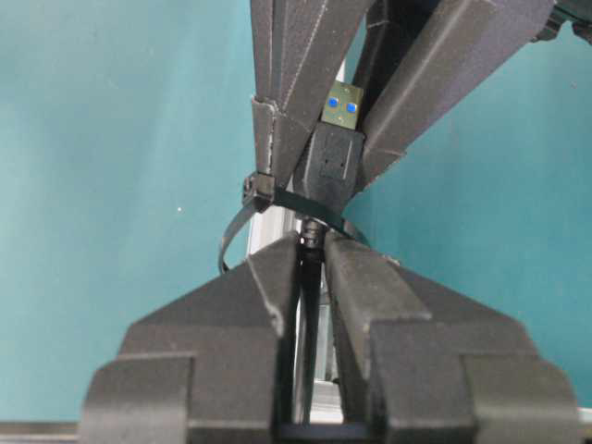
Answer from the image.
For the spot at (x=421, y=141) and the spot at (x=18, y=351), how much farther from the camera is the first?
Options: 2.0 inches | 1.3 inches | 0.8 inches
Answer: 2.0 inches
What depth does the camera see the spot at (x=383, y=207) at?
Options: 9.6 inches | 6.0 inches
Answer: 9.6 inches
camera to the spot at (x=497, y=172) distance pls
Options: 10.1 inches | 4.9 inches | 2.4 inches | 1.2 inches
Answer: 10.1 inches
